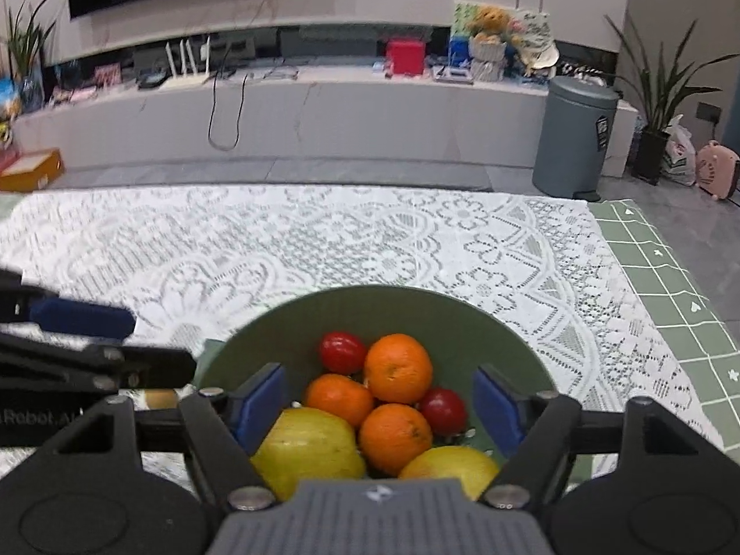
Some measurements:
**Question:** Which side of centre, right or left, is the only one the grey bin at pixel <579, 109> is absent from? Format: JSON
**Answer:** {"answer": "left"}

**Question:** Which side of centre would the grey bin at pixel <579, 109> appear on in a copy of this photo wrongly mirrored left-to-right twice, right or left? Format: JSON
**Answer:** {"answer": "right"}

